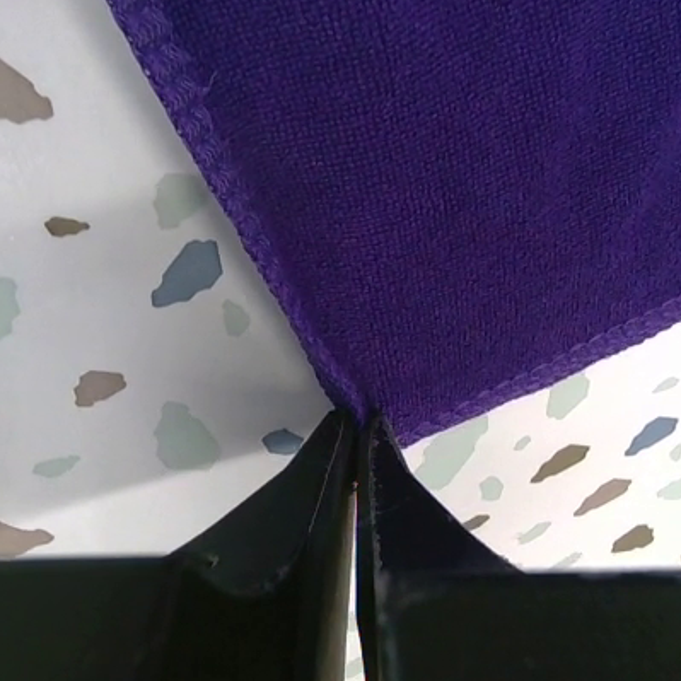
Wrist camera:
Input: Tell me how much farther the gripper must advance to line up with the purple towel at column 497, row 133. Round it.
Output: 0.03 m
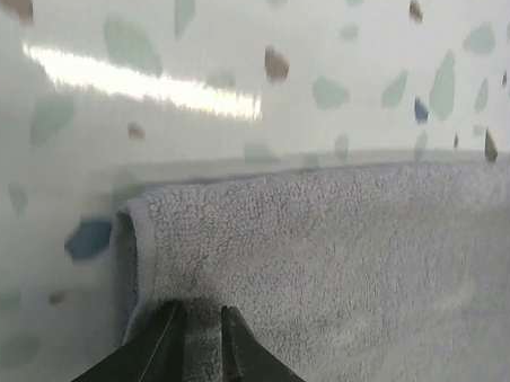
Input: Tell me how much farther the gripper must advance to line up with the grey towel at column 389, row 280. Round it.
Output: 0.03 m
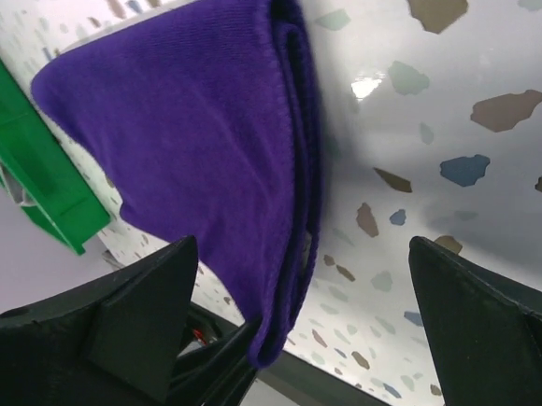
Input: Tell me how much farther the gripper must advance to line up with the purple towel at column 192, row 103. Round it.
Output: 0.08 m
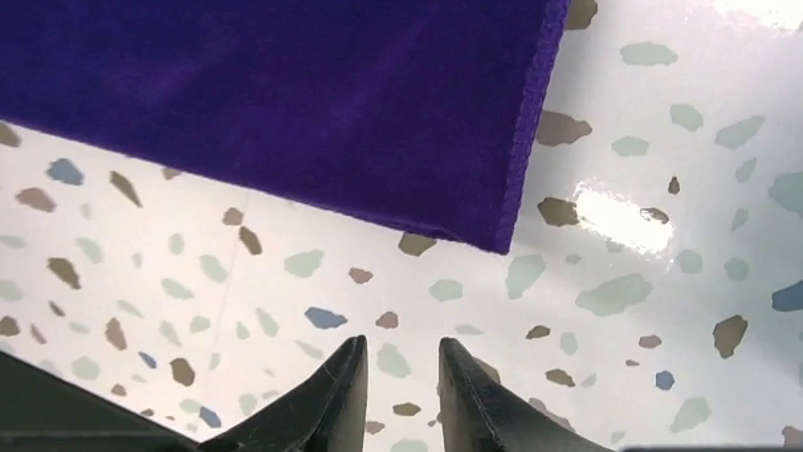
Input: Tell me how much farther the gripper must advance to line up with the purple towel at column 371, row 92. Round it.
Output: 0.09 m
